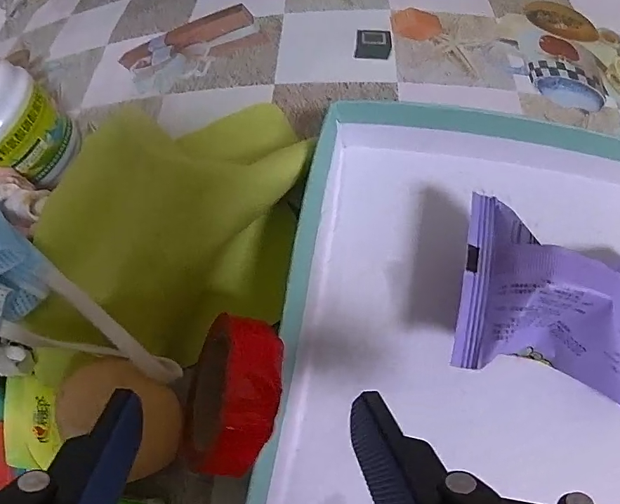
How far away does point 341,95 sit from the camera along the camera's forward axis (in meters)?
0.213

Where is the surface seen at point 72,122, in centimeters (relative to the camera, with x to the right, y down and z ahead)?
(-15.0, -8.7, 24.0)

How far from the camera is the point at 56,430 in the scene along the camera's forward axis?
0.146m

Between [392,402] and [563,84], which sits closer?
[392,402]

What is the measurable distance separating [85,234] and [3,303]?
4.5 centimetres

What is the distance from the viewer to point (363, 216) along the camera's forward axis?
0.601ft

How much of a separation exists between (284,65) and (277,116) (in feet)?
0.124

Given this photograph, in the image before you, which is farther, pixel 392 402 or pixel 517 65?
pixel 517 65

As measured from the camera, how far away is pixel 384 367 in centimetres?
16.0

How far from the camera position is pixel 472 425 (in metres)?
0.147

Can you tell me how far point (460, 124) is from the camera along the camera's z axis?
0.563 feet

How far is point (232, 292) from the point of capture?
0.568 feet

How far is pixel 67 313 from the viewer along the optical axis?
14.0cm

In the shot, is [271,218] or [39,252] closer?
[39,252]

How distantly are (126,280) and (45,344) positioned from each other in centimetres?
3.9

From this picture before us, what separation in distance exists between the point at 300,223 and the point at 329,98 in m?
0.092

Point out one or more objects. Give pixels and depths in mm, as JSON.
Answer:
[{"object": "green cloth", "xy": [165, 224], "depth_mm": 153}, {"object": "white tray", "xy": [305, 238], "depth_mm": 156}, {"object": "red roll", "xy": [242, 386], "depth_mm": 124}, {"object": "purple packet", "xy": [551, 308], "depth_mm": 129}]

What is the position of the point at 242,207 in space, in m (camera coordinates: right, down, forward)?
(-0.025, -0.017, 0.159)
